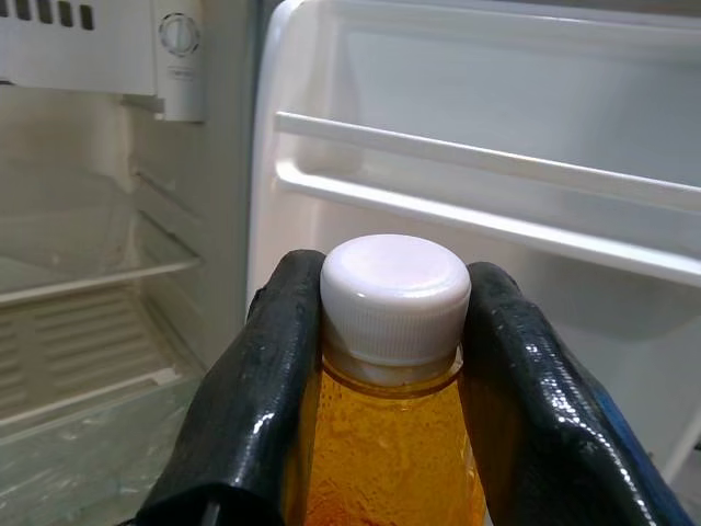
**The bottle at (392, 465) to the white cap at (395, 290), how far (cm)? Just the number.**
3.7

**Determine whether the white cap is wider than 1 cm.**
yes

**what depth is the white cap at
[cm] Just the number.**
7.6

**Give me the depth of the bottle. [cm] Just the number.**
8.7

